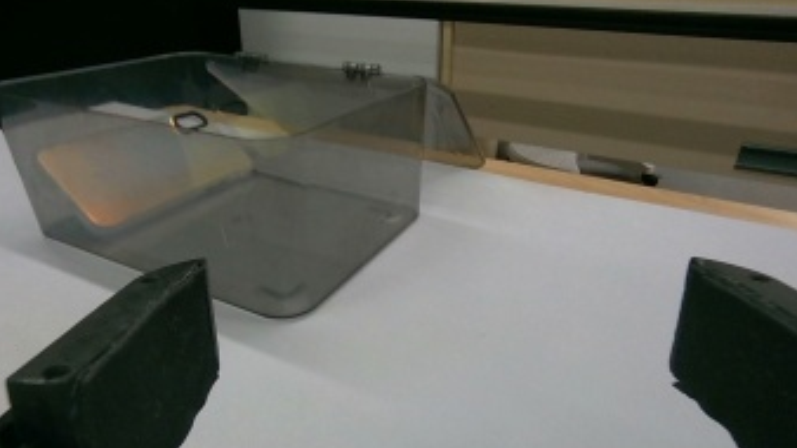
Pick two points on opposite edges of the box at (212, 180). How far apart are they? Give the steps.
True size ≈ 25.5 cm
Edge pixels: (16, 163), (417, 199)
Apparent size = √((417 − 16)² + (199 − 163)²) = 403 px
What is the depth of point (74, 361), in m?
0.061
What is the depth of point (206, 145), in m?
0.231
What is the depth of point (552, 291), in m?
0.296
